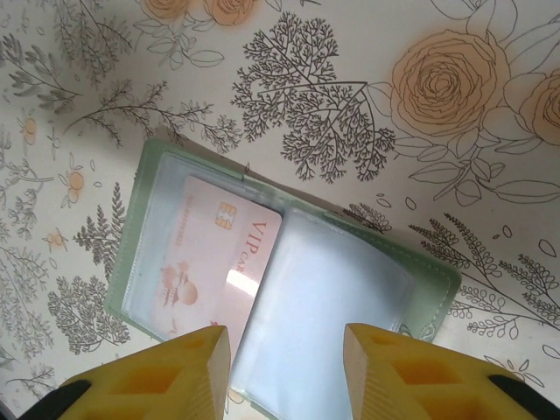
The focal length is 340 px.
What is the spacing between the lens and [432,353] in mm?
72

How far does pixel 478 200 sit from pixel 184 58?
6.00 inches

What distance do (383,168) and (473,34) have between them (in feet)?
0.188

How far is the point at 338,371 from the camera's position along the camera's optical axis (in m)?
0.145

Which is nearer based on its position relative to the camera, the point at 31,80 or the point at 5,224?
the point at 31,80

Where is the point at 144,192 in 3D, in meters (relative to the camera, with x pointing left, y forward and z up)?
(0.077, 0.191, 0.010)

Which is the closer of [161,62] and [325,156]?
[325,156]

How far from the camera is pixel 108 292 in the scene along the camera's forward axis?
208 mm

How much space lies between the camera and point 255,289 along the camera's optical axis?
6.36 inches

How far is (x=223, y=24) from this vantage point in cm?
16.5

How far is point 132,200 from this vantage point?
19.5cm

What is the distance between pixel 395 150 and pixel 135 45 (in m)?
0.153

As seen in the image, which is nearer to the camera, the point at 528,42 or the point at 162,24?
the point at 528,42

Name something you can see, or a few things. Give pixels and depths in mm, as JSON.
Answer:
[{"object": "pink credit card", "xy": [206, 262], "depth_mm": 170}]

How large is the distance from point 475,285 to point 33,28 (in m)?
0.294

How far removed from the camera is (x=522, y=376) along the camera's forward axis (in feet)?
0.408

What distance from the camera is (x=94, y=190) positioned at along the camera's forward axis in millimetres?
208

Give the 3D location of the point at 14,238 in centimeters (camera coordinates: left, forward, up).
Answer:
(19.4, 24.4, -2.1)
